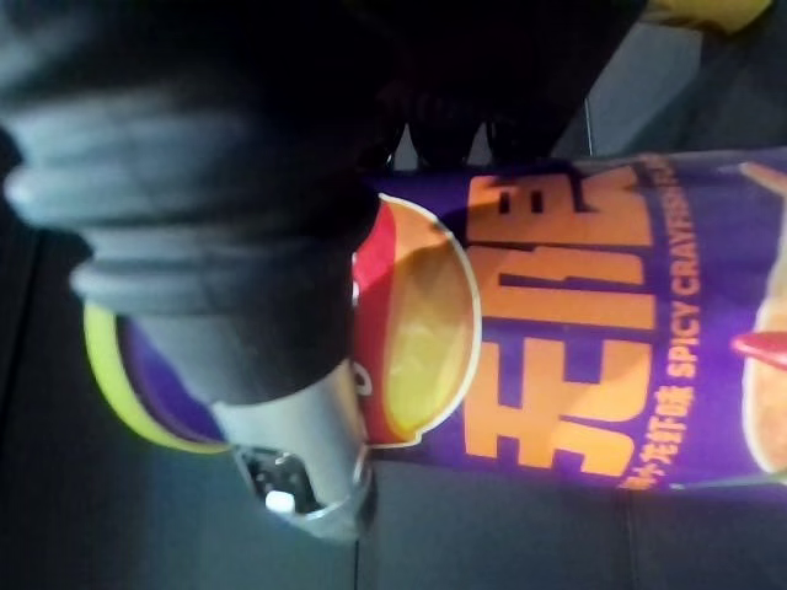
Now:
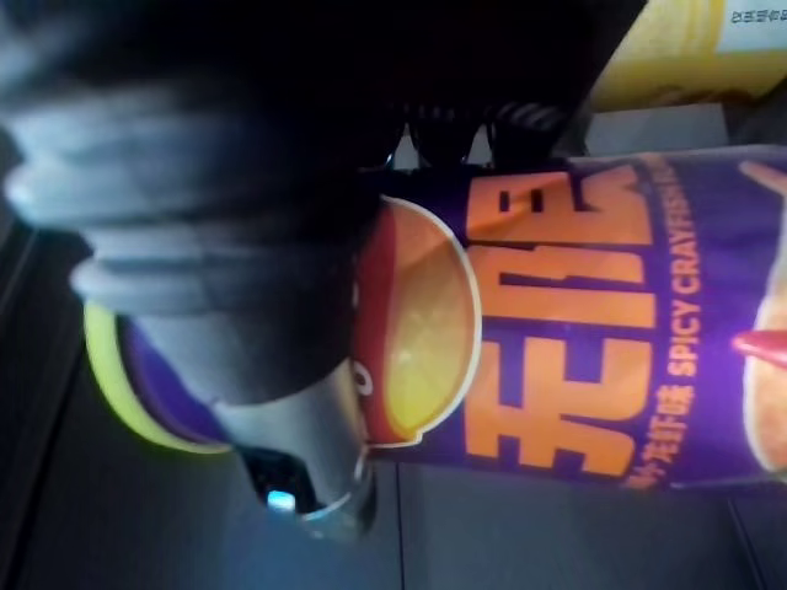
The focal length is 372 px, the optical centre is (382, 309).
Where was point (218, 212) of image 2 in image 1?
on the gripper
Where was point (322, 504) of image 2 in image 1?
on the gripper
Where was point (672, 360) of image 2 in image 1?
moved
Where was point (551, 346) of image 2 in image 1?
moved
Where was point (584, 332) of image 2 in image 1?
moved
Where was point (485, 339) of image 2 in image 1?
moved
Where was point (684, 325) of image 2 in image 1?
moved
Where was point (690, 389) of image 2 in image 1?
moved
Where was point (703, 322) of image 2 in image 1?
moved
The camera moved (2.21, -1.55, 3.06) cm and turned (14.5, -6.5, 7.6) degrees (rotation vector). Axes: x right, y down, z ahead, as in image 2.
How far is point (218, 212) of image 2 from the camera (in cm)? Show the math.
Same point in image 1: it moves with the camera, so can't triangulate
Depth ≈ 5.1 cm
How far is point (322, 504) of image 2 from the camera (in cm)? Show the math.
Same point in image 1: it moves with the camera, so can't triangulate
Depth ≈ 7.2 cm
